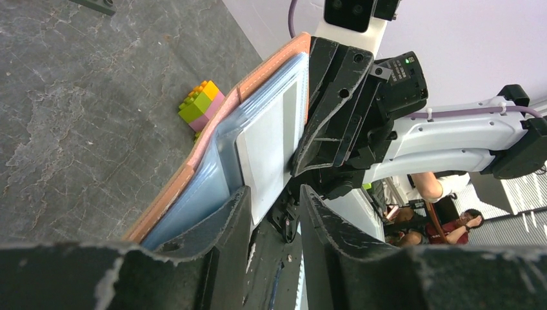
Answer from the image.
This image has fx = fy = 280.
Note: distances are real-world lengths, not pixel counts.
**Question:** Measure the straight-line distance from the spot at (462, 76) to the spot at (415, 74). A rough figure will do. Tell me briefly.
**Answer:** approx 0.45 m

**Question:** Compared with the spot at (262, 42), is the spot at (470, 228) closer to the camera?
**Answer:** No

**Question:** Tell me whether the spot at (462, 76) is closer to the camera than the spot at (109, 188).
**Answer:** No

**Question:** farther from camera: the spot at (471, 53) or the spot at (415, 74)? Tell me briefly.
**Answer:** My answer is the spot at (471, 53).

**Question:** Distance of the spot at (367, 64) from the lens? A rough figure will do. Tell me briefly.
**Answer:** Close to 0.22 m.

